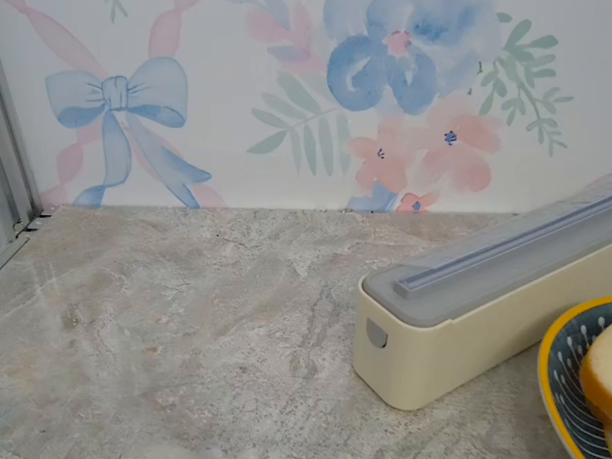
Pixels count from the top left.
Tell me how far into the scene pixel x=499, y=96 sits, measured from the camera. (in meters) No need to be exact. 0.46 meters
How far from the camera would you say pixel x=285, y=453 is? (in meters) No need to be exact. 0.23 meters
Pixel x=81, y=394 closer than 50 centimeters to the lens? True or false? True
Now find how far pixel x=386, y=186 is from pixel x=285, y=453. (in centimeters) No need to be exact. 32 centimeters
